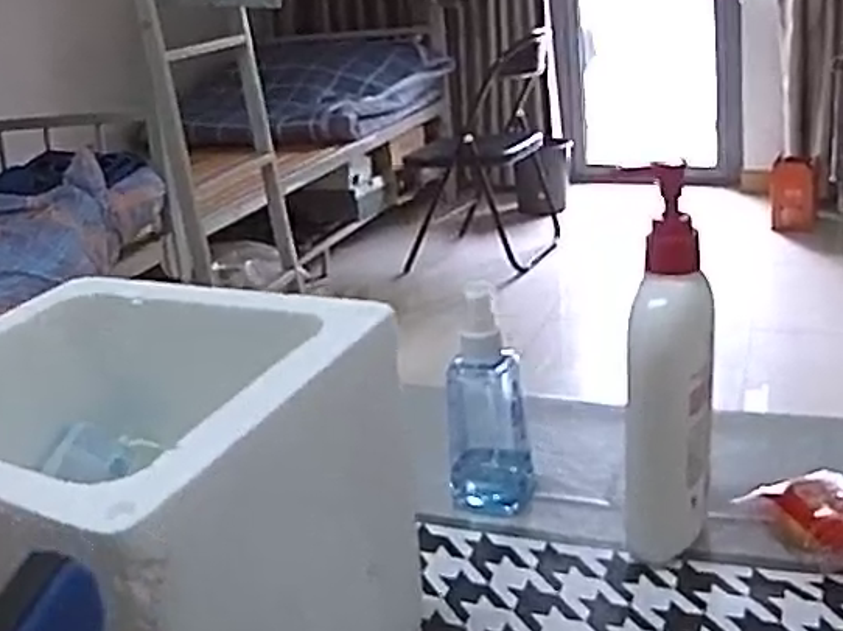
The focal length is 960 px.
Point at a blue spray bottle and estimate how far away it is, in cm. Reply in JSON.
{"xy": [489, 421], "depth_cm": 51.2}
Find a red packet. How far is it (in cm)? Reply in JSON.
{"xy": [836, 515], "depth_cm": 45.0}
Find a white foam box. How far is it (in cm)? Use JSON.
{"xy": [167, 554], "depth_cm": 24.9}
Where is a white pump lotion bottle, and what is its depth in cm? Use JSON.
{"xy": [672, 381], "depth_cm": 43.4}
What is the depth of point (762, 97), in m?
3.90
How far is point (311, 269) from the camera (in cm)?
323.0
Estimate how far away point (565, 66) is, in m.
4.06
